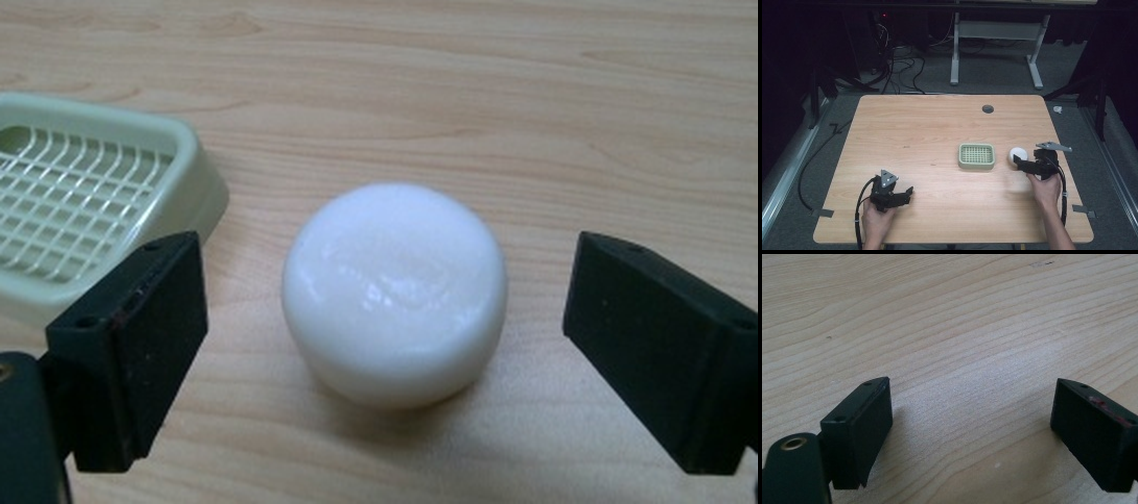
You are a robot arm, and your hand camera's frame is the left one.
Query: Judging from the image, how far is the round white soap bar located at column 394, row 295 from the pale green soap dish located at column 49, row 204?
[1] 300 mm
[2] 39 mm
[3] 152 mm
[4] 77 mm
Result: [3] 152 mm
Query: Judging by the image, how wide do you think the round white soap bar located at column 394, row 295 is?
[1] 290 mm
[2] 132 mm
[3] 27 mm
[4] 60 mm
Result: [4] 60 mm
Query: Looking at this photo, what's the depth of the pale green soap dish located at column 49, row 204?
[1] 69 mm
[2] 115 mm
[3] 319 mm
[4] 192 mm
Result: [4] 192 mm
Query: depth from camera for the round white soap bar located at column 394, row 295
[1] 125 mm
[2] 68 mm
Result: [1] 125 mm
